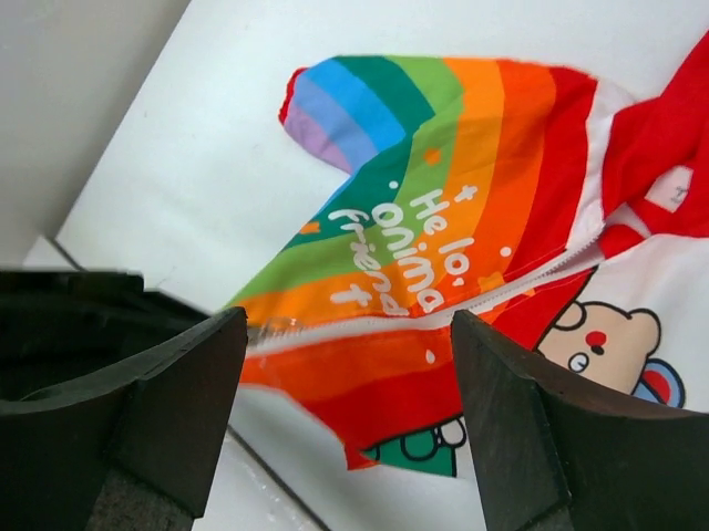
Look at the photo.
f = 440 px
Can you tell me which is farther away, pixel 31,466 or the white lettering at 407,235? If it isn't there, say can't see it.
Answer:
white lettering at 407,235
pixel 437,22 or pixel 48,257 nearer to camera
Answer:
pixel 437,22
